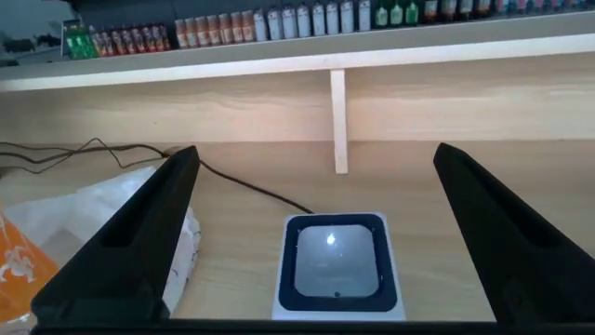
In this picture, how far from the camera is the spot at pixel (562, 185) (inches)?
Around 14.4 inches

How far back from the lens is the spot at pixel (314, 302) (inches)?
Around 8.6 inches

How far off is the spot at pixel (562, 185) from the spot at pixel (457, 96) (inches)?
Around 6.8 inches

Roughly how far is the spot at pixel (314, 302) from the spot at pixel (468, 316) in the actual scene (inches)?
Around 5.5 inches

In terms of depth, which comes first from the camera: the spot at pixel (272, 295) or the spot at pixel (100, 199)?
The spot at pixel (272, 295)

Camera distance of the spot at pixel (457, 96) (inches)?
Around 17.4 inches

